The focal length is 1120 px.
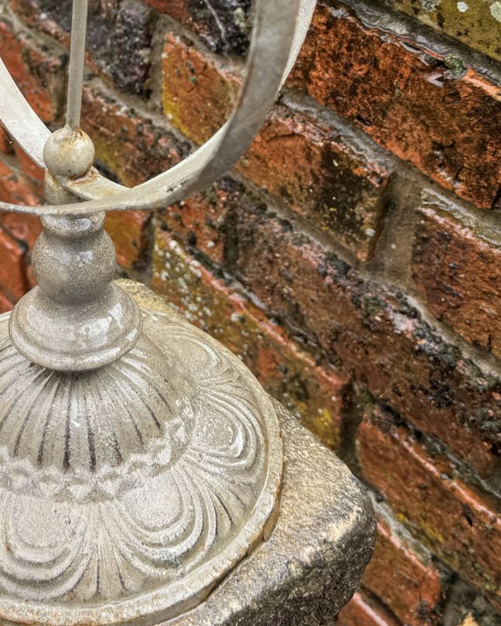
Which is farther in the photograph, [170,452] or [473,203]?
[473,203]

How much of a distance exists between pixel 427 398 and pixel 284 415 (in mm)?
170

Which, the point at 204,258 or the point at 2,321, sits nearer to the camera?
the point at 2,321

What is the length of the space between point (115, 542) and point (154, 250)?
543mm

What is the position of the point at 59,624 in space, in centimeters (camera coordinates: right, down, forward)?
(-11, 17, 65)

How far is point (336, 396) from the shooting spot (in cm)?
101

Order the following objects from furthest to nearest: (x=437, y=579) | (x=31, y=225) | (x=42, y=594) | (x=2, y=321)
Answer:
1. (x=31, y=225)
2. (x=437, y=579)
3. (x=2, y=321)
4. (x=42, y=594)

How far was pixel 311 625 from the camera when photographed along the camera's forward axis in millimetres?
747

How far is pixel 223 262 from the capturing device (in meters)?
1.07

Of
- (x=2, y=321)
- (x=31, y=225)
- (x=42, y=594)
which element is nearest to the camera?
(x=42, y=594)

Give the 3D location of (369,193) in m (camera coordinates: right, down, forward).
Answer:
(0.09, -0.09, 0.88)

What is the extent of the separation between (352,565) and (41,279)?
0.28 metres

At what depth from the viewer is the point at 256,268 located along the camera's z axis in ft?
3.39

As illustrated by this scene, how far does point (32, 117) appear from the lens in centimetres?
66

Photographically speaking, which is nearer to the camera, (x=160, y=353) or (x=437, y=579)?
(x=160, y=353)

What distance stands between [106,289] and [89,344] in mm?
33

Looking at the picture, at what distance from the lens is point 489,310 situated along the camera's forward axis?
841 mm

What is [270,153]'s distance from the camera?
0.95 meters

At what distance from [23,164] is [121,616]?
2.56 feet

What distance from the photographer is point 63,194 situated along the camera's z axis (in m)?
0.60

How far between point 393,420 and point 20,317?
0.42m

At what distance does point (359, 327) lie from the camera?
0.95 m

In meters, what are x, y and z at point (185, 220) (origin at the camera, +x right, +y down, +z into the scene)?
(-0.06, -0.09, 1.09)
